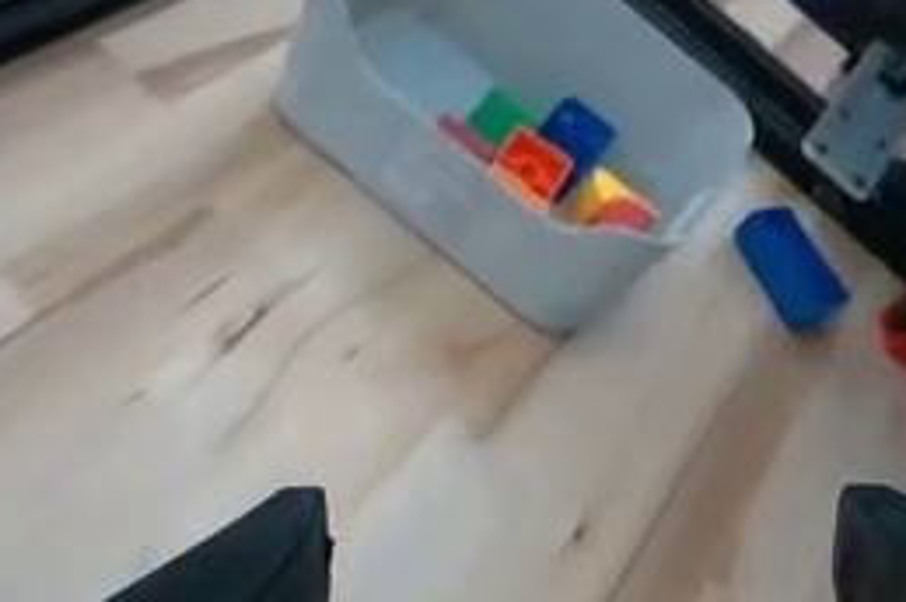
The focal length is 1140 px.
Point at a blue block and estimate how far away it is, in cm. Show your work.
Location: (802, 285)
Edges: (756, 211), (824, 321)
Span in the image = sqrt((824 - 756)^2 + (321 - 211)^2) = 129 px
Actual span: about 7.0 cm
Depth = focal length * actual span / span in the image = 1140 * 7.0 / 129 = 61.9 cm
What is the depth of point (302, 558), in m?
0.09
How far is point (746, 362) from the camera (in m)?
0.58
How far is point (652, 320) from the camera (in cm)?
56.1
